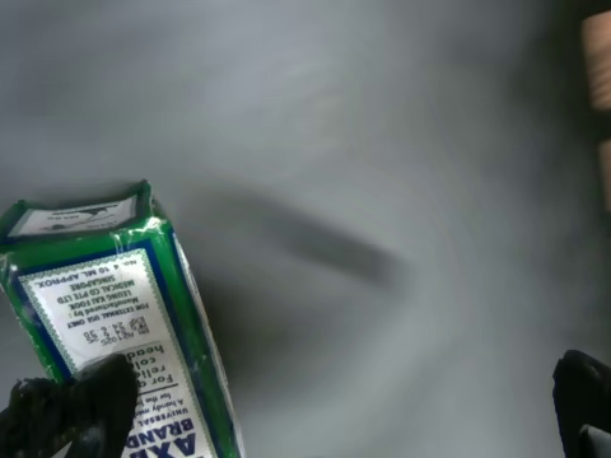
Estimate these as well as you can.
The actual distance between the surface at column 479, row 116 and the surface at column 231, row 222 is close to 0.083 meters.
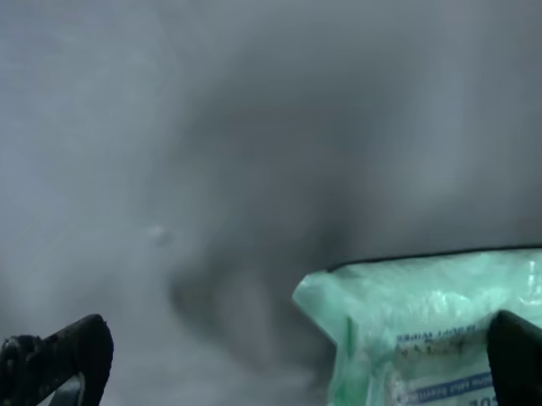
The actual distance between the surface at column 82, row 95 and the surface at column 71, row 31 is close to 0.014 meters.
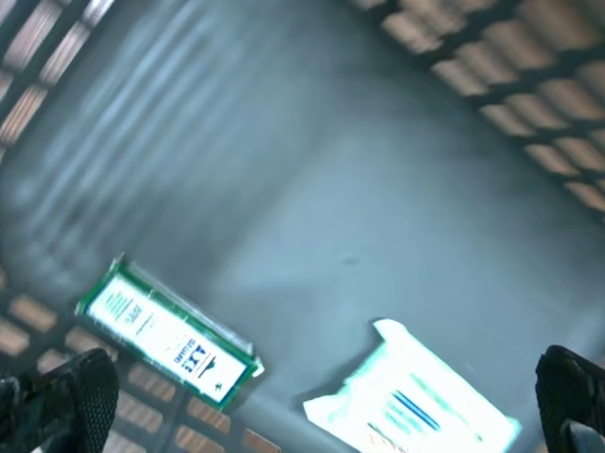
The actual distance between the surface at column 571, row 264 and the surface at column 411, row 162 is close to 0.130 meters.
